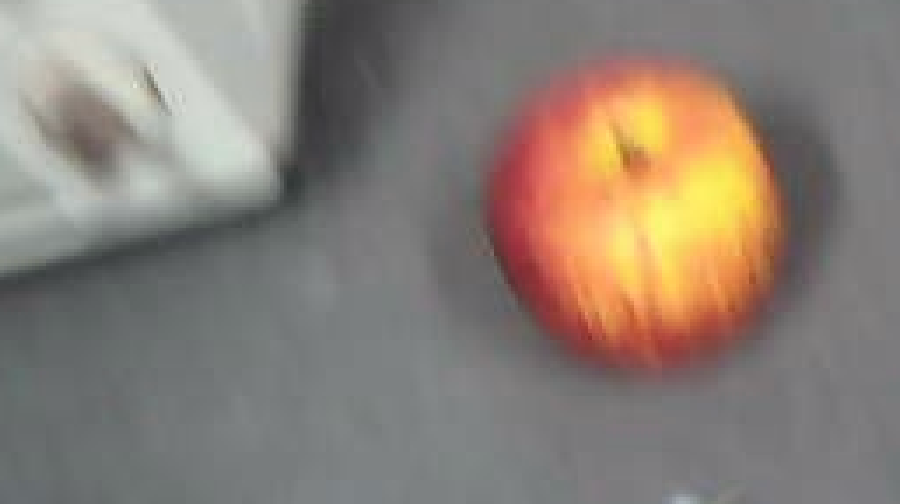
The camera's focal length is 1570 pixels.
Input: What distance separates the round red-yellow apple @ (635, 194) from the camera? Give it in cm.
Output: It's roughly 37.1 cm from the lens.
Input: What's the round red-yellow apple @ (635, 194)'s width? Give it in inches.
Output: I'd say 2.7 in.
